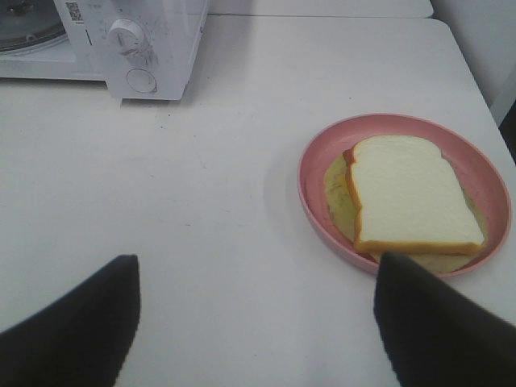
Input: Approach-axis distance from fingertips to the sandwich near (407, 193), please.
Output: 24.2 centimeters
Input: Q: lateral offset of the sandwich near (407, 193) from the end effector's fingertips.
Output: 14.4 centimeters right
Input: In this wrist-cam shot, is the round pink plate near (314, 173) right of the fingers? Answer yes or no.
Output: Yes
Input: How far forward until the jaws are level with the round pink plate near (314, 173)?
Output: 31.3 centimeters
